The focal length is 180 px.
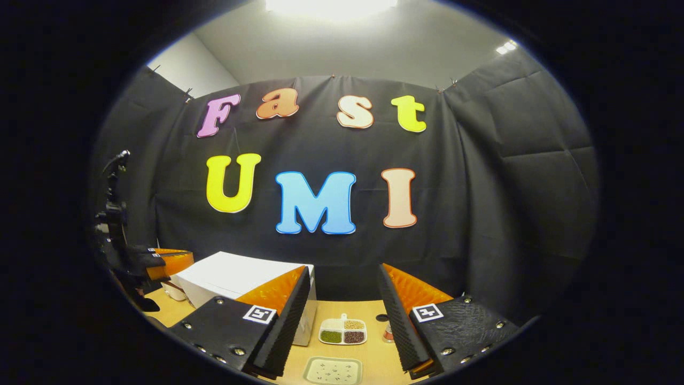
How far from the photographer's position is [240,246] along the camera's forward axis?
0.659 m

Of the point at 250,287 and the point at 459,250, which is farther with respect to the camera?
the point at 459,250

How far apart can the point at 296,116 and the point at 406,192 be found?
672 mm

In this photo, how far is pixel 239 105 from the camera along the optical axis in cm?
69.6

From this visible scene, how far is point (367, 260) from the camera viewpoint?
2.300ft

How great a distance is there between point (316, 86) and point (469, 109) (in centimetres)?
83.6

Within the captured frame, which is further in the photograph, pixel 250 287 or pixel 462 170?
pixel 462 170

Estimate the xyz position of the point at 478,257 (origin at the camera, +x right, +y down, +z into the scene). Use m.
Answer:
(0.560, 0.289, 0.488)

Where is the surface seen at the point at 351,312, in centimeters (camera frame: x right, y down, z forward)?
(3.7, 53.1, 53.4)

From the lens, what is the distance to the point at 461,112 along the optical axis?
63.8cm

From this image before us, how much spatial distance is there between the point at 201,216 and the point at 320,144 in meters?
0.734

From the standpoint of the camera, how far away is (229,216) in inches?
26.02

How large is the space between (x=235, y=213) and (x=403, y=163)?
32.38 inches

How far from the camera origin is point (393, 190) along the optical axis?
734 mm

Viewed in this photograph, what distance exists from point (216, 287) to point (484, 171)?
3.548ft

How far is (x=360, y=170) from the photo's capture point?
73.9cm

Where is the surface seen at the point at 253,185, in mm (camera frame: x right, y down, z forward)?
(-401, -51, 691)

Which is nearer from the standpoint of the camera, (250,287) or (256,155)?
(250,287)

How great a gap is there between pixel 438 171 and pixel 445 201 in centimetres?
16.7

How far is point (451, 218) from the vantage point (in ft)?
2.206

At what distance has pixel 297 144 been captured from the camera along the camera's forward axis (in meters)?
0.729
